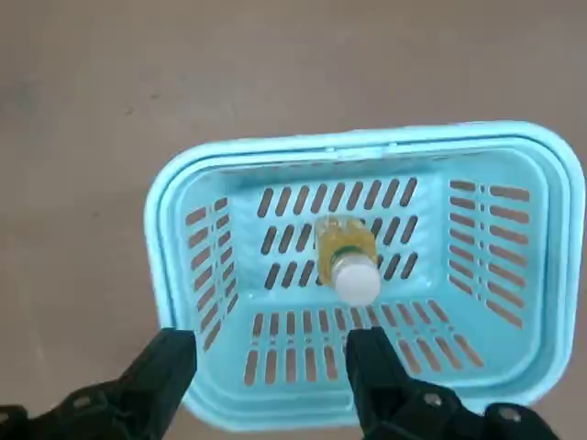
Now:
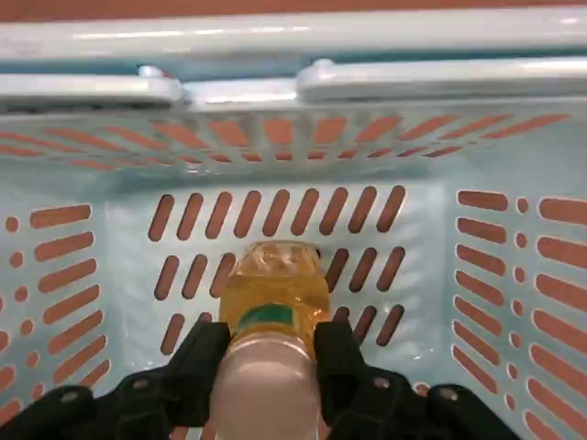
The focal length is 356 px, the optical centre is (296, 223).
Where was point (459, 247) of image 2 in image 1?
[451, 213]
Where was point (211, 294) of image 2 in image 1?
[297, 250]
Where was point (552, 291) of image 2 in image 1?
[496, 232]
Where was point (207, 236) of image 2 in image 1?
[294, 213]
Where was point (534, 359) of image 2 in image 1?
[490, 271]
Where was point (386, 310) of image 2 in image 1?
[406, 256]
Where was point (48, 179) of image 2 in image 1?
[218, 183]
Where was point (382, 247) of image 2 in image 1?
[403, 216]
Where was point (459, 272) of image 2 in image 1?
[451, 229]
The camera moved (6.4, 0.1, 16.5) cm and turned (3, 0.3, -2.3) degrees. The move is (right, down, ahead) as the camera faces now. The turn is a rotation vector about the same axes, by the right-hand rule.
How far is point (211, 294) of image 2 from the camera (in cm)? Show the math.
Same point in image 1: (297, 250)
Lens distortion: small
Without the rotation = (297, 250) rotated by (-3, -0.3, 2.3) degrees = (294, 269)
Disparity in x = 294 - 211 = 83 px
Pixels from centre = 294 - 296 = -2 px
Depth = (focal length * move right - pixels from centre * move ahead) / disparity = (356 * 6.4 - (-2) * 16.5) / 83 = (2278.4 - (-33)) / 83 = 2311.4 / 83 = 27.8 cm
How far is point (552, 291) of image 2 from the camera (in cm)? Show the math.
Same point in image 1: (496, 232)
Lens distortion: small
Without the rotation = (496, 232) rotated by (-3, -0.3, 2.3) degrees = (493, 259)
Disparity in x = 493 - 552 = -59 px
Pixels from centre = 493 - 296 = 197 px
Depth = (focal length * move right - pixels from centre * move ahead) / disparity = (356 * 6.4 - 197 * 16.5) / (-59) = (2278.4 - 3250.5) / (-59) = -972.1 / (-59) = 16.5 cm
